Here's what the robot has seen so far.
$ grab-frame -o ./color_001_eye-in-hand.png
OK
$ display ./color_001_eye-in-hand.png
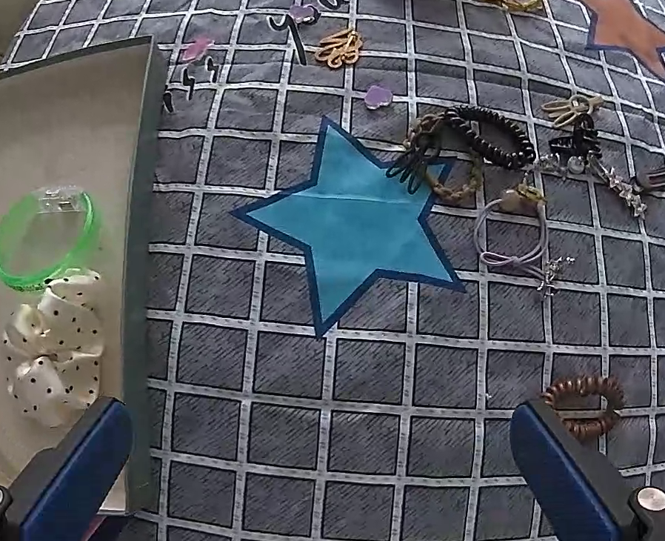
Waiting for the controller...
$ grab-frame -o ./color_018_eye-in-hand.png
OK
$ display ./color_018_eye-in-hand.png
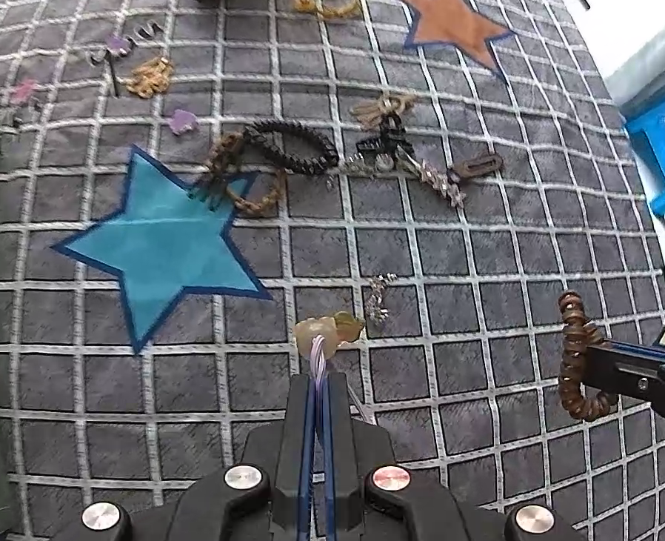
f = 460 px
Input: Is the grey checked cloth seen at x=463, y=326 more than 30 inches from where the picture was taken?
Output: no
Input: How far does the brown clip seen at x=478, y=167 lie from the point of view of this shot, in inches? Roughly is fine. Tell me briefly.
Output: Somewhere near 13 inches.
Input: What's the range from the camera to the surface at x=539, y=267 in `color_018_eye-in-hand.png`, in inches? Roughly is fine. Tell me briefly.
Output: The depth is 13 inches.
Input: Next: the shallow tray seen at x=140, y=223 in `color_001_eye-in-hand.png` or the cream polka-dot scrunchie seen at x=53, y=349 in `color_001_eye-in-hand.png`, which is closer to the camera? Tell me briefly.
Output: It's the cream polka-dot scrunchie.
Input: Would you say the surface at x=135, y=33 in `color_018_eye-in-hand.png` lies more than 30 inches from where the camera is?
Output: no
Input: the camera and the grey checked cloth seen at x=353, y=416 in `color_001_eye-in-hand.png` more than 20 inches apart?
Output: no
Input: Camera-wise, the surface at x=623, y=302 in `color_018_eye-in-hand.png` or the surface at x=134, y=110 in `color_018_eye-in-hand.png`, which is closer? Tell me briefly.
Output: Pretty sure it's the surface at x=134, y=110 in `color_018_eye-in-hand.png`.
